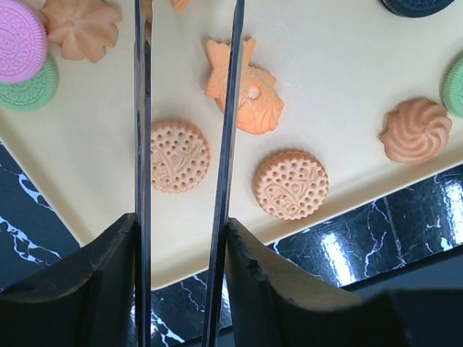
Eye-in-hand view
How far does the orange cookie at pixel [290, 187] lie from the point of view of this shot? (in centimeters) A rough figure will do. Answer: About 23 cm.
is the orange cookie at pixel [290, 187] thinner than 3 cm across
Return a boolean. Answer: False
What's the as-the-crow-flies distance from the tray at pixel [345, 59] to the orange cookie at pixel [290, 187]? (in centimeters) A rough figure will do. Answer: About 8 cm.
